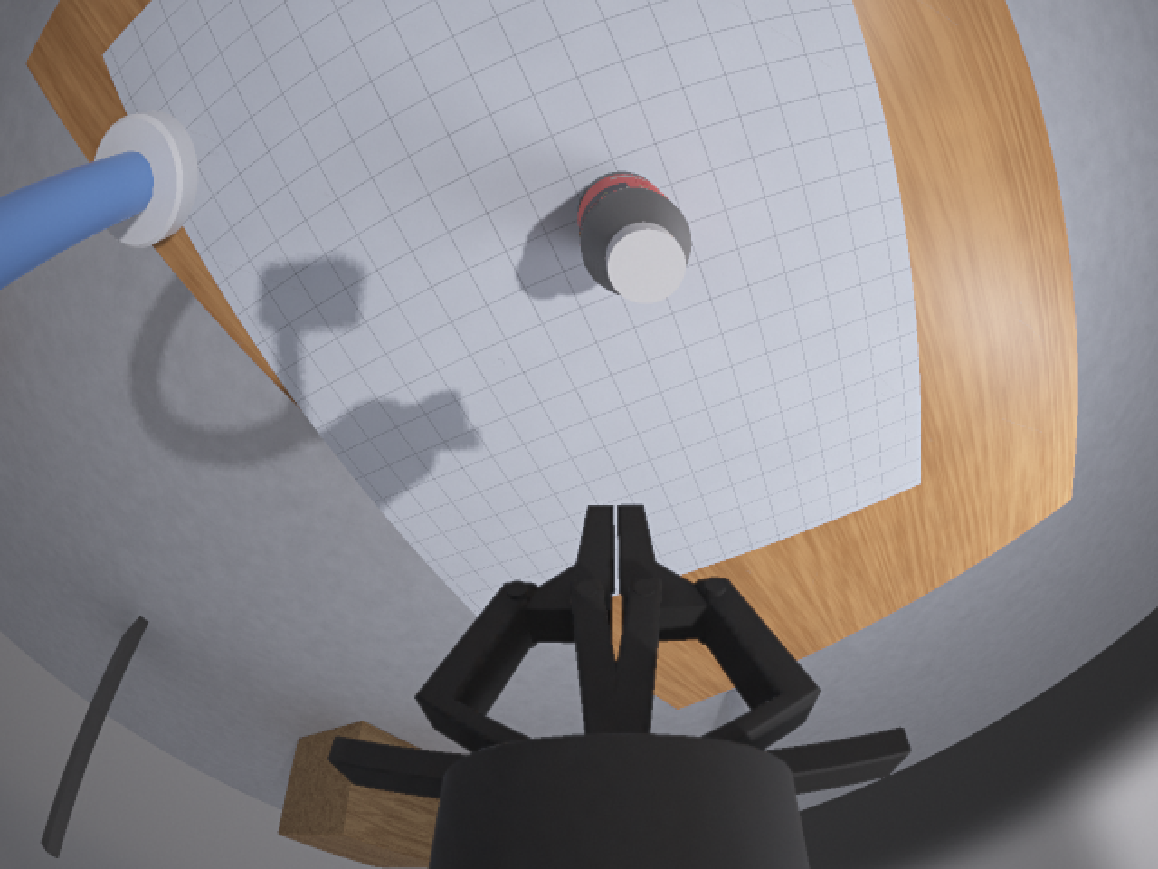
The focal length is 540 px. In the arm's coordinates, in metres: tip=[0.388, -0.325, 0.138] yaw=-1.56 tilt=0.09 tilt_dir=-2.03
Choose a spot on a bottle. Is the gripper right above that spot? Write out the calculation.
Bottle: pixel (634, 238)
Spot straight below the gripper: (587, 279)
Offset right in the picture ≈ 0.016 m
Offset up in the picture ≈ 0.051 m
Picture right, in the arm's axes = (cos(yaw), sin(yaw)) = (cos(-1.56), sin(-1.56)) = (0.011, -1.000)
Picture up, in the arm's axes = (-sin(yaw), cos(yaw)) = (1.000, 0.011)
Move = offset right × picture right + offset up × picture up = 0.016 × (0.011, -1.000) + 0.051 × (1.000, 0.011) = (0.051, -0.015) m
Goal = tip + move = (0.388, -0.325) + (0.051, -0.015) = (0.439, -0.340) m
Length of the move = √(0.051² + (-0.015)²) = 0.053 m
Lined up (within 0.02 m)? 0.053 ≥ 0.02, so no
